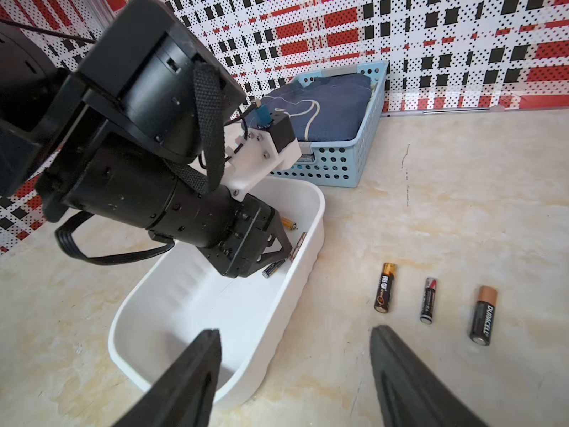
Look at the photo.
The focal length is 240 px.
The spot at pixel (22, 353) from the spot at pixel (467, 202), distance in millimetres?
628
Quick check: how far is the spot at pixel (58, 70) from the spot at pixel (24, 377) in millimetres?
374
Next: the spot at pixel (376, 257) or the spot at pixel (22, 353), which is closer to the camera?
spot at pixel (376, 257)
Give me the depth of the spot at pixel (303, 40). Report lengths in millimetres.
535
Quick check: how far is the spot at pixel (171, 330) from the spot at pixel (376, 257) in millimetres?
260
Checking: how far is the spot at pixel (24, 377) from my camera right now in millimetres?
315
